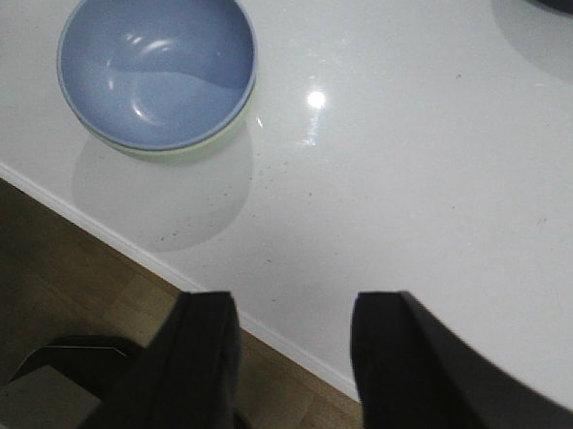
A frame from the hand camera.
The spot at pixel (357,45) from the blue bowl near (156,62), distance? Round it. about 17 centimetres
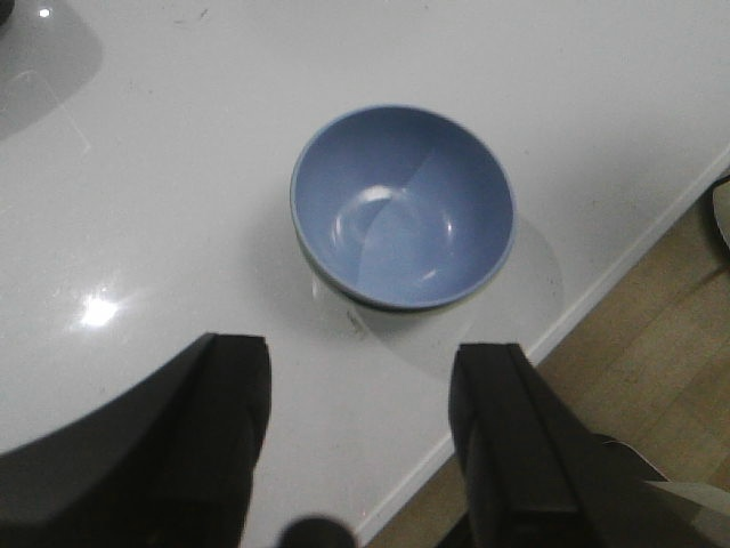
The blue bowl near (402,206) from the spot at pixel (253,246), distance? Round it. about 11 centimetres
